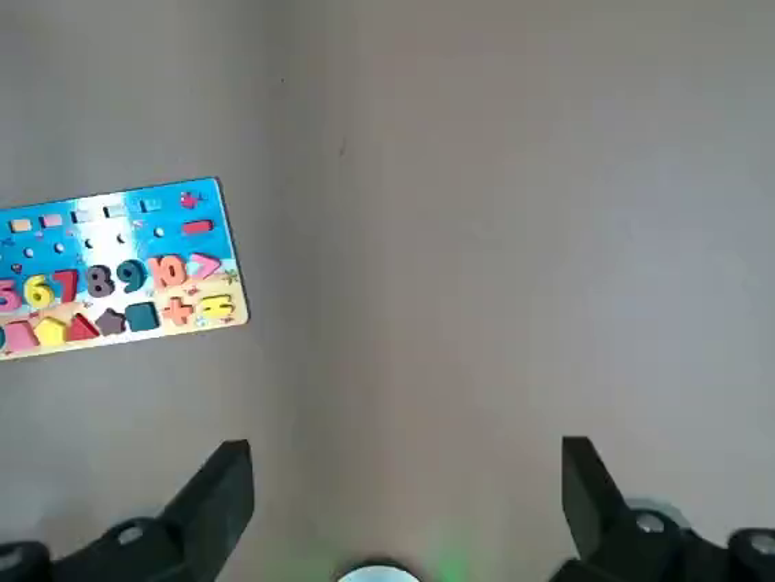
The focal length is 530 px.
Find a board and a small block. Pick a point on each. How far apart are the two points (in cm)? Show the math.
Board: at (135, 265), depth ≈ 62.3 cm
Small block: at (141, 315), depth ≈ 63.5 cm
Offset in the image plane ≈ 6.0 cm
Depth offset = 63.5 - 62.3 = 1.2 cm
Distance = √(offset in the image plane² + depth offset²) = √(6.0² + 1.2²) = 6.1 cm
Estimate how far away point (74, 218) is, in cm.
61.2
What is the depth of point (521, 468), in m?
0.691
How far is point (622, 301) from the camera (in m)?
0.651
